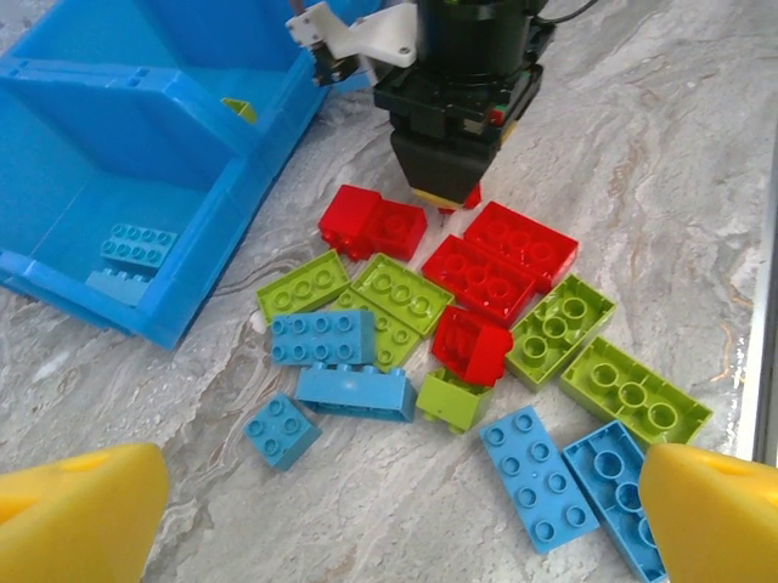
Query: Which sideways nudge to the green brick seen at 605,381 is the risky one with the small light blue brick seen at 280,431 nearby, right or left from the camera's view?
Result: left
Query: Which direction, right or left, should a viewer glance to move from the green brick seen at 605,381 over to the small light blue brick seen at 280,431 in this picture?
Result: left
